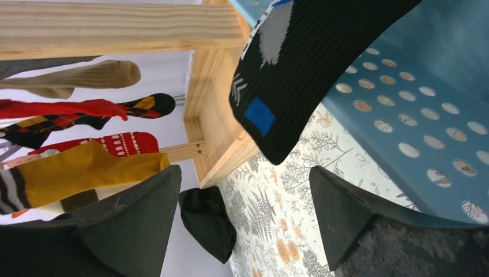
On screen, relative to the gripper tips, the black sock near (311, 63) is higher.
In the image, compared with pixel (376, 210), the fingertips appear higher.
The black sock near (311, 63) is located 71 millimeters from the end effector's fingertips.
